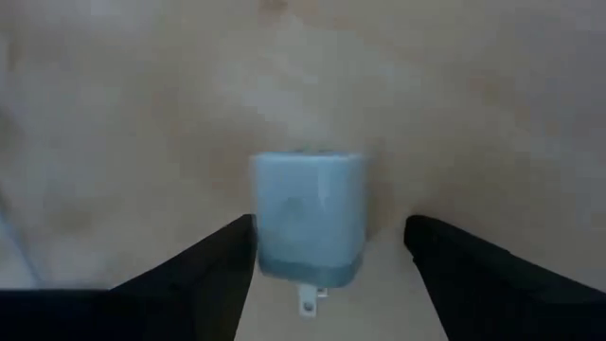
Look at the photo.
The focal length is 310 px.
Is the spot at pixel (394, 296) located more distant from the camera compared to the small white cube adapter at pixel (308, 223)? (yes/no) yes
